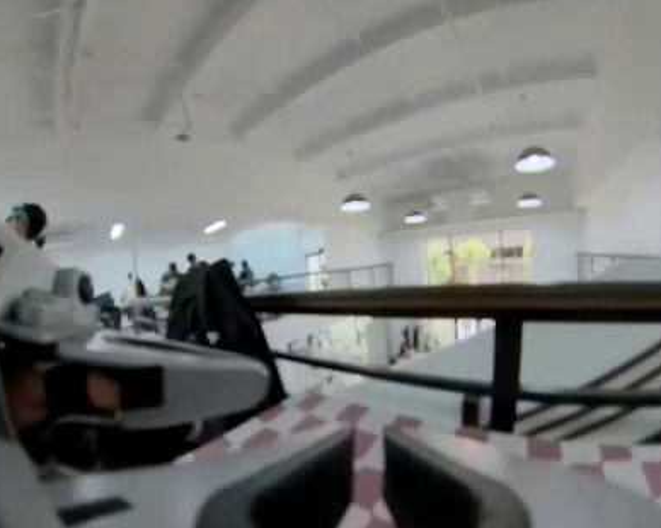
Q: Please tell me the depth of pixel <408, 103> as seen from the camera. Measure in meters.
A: roughly 3.96 meters
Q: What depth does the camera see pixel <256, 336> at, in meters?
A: roughly 0.72 meters
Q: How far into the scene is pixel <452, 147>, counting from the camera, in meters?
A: roughly 4.84 meters
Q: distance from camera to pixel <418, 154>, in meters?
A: roughly 5.32 meters
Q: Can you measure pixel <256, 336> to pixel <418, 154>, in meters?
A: roughly 5.70 meters
